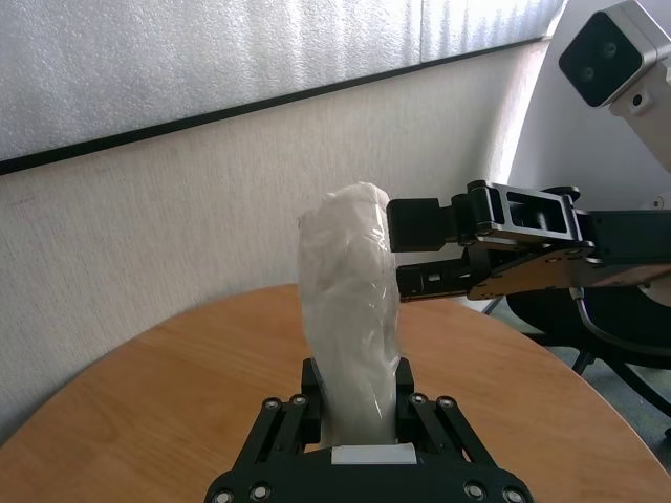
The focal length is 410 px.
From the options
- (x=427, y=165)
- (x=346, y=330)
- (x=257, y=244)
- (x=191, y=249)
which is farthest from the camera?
(x=427, y=165)

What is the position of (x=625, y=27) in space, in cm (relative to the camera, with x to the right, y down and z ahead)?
(15.2, -11.8, 21.1)

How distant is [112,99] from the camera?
1.321 ft

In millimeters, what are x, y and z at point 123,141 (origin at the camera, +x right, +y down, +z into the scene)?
(-212, -116, 417)

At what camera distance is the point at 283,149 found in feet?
2.013

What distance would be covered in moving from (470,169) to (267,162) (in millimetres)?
733

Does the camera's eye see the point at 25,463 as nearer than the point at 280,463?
No

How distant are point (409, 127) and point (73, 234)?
64.6cm

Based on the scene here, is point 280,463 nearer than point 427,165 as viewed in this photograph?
Yes

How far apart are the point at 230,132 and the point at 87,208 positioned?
197 mm

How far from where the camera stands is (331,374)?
155 mm

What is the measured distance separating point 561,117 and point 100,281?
4.053ft

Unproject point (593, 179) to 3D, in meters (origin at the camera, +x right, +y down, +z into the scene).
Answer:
(0.747, -0.216, 1.157)

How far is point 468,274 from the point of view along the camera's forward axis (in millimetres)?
219

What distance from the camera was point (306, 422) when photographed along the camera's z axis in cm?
13.9

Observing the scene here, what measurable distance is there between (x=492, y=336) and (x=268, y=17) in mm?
471

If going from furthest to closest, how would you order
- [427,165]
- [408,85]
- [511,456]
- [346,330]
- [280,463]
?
[427,165] > [408,85] > [511,456] > [346,330] > [280,463]

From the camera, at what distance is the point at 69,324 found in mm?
458

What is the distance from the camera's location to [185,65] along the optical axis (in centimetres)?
44.6

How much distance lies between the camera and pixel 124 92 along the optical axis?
409 millimetres

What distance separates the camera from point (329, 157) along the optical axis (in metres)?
0.695

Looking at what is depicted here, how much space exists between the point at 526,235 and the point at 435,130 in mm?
850

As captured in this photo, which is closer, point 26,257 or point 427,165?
point 26,257
